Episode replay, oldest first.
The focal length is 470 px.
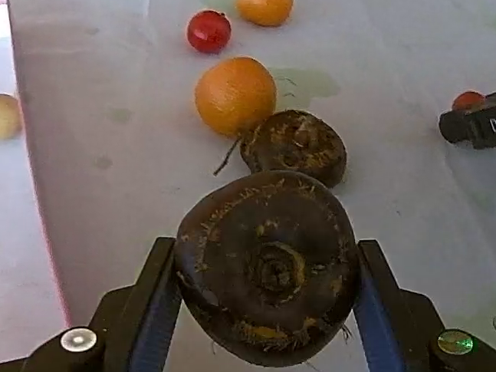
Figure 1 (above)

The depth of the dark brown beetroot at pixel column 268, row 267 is 9.9 cm.
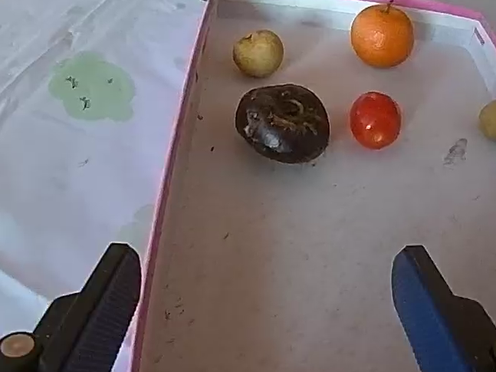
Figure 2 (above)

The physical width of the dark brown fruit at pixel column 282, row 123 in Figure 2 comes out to 4.3 cm.
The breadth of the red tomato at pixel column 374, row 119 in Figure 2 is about 2.6 cm.
